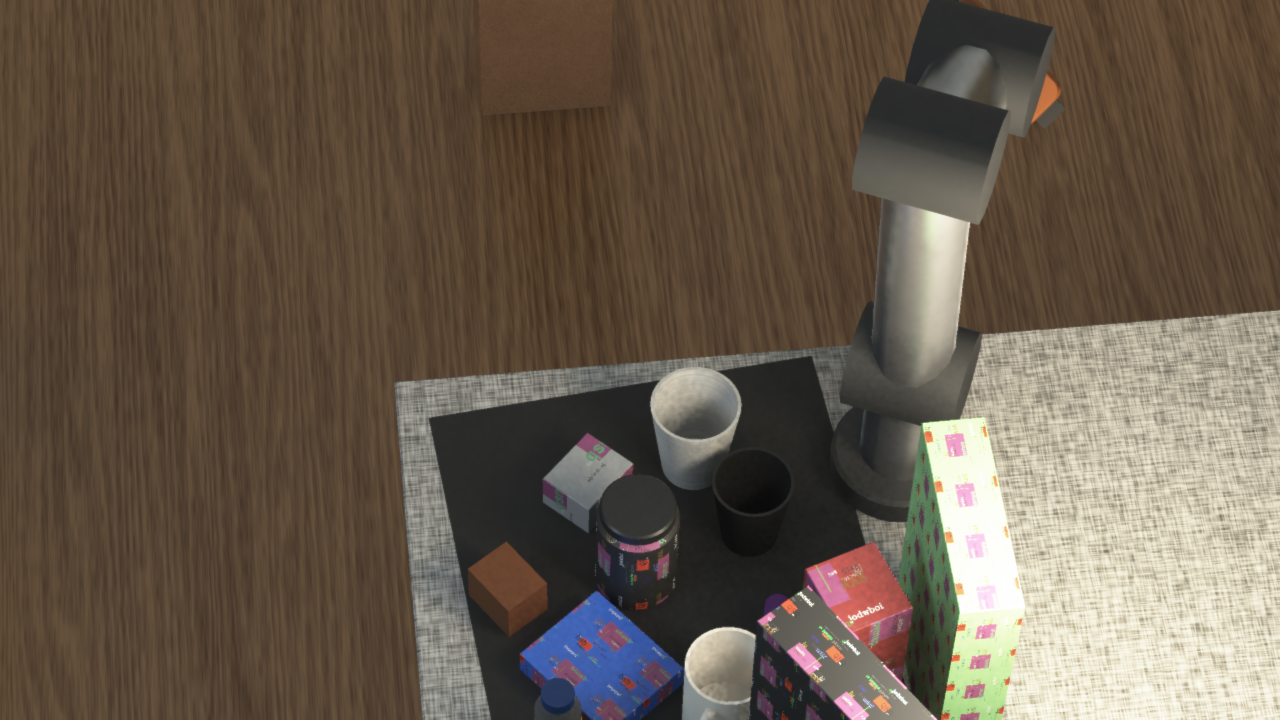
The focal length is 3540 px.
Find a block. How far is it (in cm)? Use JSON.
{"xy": [507, 589], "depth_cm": 324.6}
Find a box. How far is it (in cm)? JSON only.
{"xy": [959, 576], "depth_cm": 295.6}
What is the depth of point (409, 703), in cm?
418.3
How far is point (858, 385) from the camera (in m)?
3.214
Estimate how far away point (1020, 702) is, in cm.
324.2
